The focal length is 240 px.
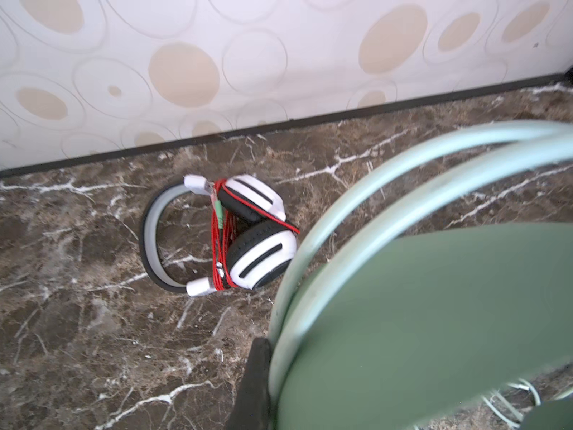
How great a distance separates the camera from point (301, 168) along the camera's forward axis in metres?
0.426

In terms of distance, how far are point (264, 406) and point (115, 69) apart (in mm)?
438

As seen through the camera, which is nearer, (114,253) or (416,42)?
(114,253)

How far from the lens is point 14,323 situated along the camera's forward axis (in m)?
0.335

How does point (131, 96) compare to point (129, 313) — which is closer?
point (129, 313)

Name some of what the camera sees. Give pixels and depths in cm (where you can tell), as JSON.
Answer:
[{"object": "white headphones", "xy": [257, 242], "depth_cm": 27.8}, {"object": "red cord", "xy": [215, 247]}]

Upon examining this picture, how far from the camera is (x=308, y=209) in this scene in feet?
1.314

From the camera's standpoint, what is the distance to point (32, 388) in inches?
12.15

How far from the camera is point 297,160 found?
431mm

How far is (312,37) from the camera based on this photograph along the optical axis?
359mm

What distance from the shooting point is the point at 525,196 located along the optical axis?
0.411m

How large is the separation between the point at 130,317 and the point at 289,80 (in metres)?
0.432

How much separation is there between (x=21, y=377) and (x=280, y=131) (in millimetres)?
520

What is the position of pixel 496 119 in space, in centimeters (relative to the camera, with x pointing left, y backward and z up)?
(-38.5, -46.4, 16.4)

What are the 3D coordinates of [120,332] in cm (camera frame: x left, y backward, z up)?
(23.9, -33.3, -15.8)

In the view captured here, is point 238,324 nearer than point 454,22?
Yes

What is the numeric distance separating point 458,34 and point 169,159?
52.5 centimetres

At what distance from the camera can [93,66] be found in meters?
0.324
